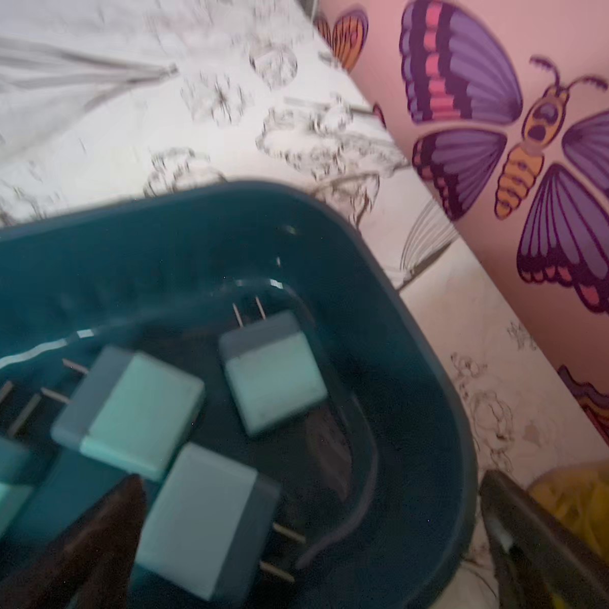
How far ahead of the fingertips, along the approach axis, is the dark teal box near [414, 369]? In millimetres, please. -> 58 millimetres.
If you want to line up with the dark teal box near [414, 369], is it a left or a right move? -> Right.
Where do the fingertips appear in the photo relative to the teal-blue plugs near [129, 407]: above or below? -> Below.
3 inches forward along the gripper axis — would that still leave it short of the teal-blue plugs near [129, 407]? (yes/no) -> No.
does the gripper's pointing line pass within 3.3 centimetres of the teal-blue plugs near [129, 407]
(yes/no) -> No.
